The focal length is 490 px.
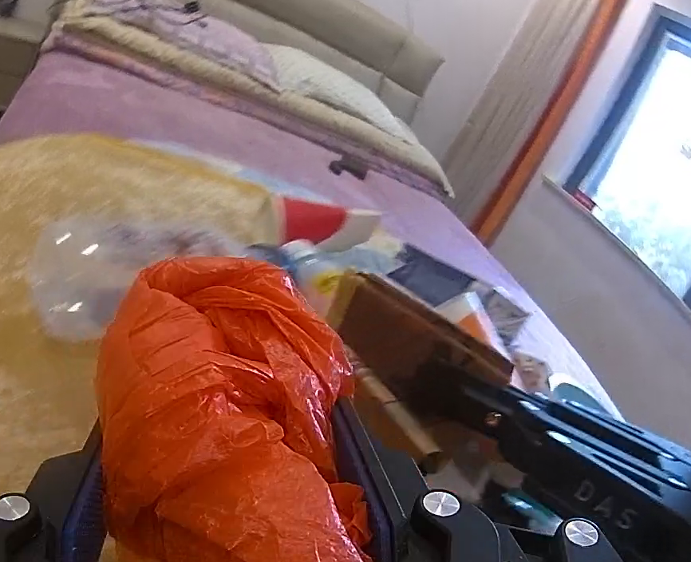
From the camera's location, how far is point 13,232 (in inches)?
9.37

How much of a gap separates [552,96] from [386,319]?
2671 millimetres

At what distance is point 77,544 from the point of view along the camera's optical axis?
6.3 cm

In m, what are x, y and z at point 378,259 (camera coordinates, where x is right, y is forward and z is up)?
(0.034, 0.493, 0.021)

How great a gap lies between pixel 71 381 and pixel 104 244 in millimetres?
66

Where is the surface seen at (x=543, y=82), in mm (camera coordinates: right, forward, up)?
(1156, 2431, 1074)

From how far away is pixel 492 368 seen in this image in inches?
7.37

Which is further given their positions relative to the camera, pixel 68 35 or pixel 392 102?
pixel 392 102

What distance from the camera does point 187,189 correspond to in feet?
1.309

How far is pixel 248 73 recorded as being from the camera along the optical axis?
1574 millimetres

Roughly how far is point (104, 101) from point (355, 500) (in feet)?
3.938

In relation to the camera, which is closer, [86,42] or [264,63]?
[86,42]

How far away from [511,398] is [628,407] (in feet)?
7.012

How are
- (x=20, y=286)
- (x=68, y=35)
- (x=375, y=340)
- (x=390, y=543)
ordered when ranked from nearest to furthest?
(x=390, y=543), (x=375, y=340), (x=20, y=286), (x=68, y=35)

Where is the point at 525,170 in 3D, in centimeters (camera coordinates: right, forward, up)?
(100.7, 252.6, 59.0)

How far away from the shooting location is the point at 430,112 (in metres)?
2.811

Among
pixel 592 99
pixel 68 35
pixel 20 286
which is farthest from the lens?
pixel 592 99

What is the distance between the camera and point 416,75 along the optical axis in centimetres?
250.1

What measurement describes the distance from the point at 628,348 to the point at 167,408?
7.508 ft

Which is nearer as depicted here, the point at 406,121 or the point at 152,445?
the point at 152,445

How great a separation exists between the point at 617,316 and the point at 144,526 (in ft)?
7.661

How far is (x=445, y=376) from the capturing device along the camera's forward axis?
0.185 meters

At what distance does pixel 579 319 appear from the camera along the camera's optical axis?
2.169 meters
